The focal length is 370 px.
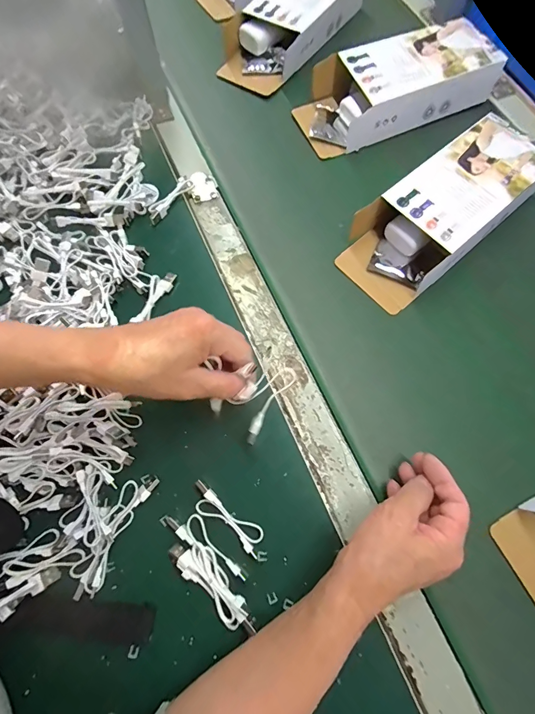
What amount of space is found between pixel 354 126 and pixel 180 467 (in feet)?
1.451

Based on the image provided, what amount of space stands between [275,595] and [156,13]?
862mm

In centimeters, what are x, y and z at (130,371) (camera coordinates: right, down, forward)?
(-9.1, 0.9, 24.2)

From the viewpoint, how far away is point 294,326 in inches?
15.43

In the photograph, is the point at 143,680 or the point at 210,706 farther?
the point at 143,680

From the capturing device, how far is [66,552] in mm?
313

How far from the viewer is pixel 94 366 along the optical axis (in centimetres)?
24.0

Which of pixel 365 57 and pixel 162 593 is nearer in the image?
pixel 162 593

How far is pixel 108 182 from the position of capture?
43.6cm

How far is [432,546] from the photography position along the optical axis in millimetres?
251

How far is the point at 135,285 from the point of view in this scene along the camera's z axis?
393mm

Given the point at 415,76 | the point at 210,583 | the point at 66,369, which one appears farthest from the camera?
the point at 415,76

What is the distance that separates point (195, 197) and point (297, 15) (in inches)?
11.50

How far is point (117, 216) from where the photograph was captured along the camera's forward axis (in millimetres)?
425

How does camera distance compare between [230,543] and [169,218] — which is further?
[169,218]

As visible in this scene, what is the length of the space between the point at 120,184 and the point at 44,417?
28.2cm

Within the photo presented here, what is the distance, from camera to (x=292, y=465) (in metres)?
0.337

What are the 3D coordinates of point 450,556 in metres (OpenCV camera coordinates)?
(0.126, 0.137, 0.251)

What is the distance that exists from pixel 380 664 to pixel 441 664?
0.047 m

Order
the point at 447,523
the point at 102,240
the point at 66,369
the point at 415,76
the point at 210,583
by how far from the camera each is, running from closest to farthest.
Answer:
the point at 66,369
the point at 447,523
the point at 210,583
the point at 102,240
the point at 415,76

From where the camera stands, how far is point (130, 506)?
0.319 meters

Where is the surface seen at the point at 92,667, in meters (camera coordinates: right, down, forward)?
(-0.141, 0.250, 0.294)

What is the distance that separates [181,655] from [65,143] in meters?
0.538
